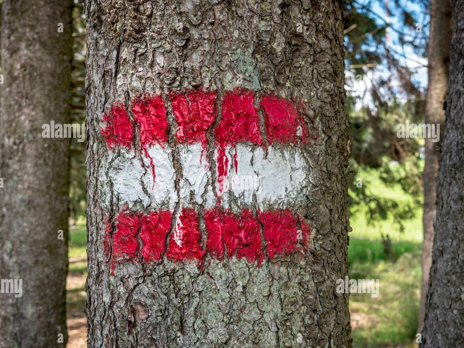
**Question:** Please report the distance between the lens and the red and white trail marker.
1: 71.5 cm 2: 242.0 cm 3: 131.5 cm 4: 38.8 cm
**Answer:** 1: 71.5 cm

**Question:** depth from camera for the red painted stripe located at (203, 119)
1: 342.2 cm 2: 156.2 cm 3: 71.3 cm
**Answer:** 3: 71.3 cm

**Question:** How far does the white painted stripe located at (242, 184) sit from the red and white trail marker located at (204, 179)?
1: 2.0 cm 2: 4.5 cm 3: 9.8 cm
**Answer:** 2: 4.5 cm

**Question:** For this image, determine the depth of the white painted stripe located at (242, 184).
1: 107.7 cm 2: 71.6 cm
**Answer:** 2: 71.6 cm

